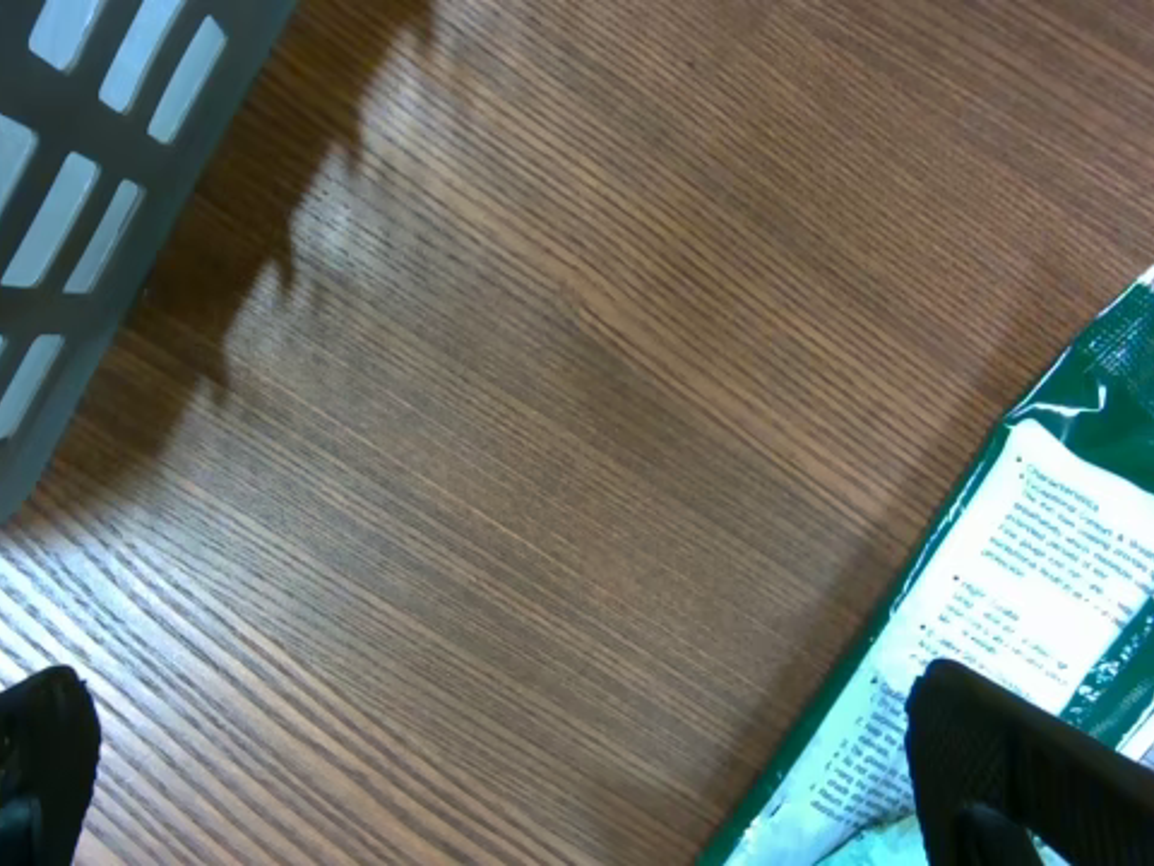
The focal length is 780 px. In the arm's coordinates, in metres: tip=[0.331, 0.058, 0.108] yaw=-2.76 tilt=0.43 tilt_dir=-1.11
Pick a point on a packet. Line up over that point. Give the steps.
Packet: pixel (1083, 585)
Going straight down, the gripper lands at: (517, 546)
Error right in the image: about 0.143 m
Error up in the image: about -0.006 m
Image right, in the arm's axes = (cos(yaw), sin(yaw)) = (cos(-2.76), sin(-2.76)) = (-0.928, -0.372)
Image up, in the arm's axes = (-sin(yaw), cos(yaw)) = (0.372, -0.928)
Move = error right * image right + error up * image up = 0.143 * (-0.928, -0.372) + (-0.006) * (0.372, -0.928) = (-0.135, -0.048) m
Target = tip + move = (0.331, 0.058) + (-0.135, -0.048) = (0.196, 0.010) m
Length of the move = sqrt((-0.135)^2 + (-0.048)^2) = 0.143 m
Lined up before moving (within 0.02 m)? 0.143 >= 0.02, so no
